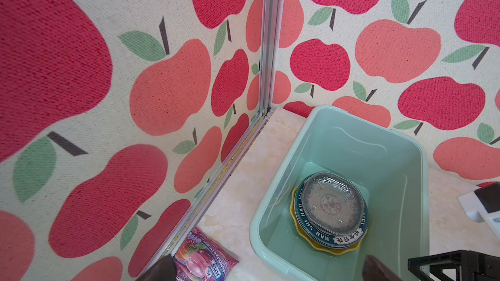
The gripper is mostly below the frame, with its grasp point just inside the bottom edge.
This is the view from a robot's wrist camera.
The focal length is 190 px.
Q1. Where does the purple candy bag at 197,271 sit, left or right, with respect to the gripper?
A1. Left.

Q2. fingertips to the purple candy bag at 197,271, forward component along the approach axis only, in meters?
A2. Around 0.190 meters.

